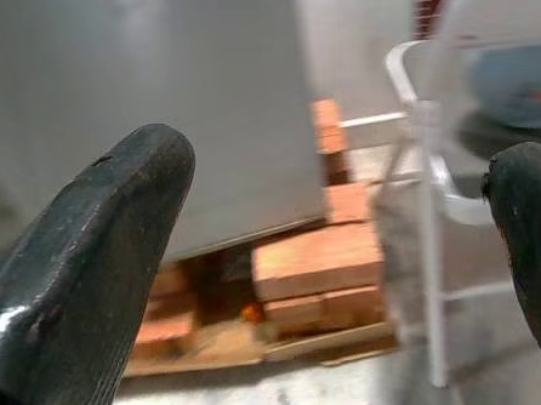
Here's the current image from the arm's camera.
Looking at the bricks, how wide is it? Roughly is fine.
101mm.

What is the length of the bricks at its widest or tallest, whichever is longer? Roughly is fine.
211mm.

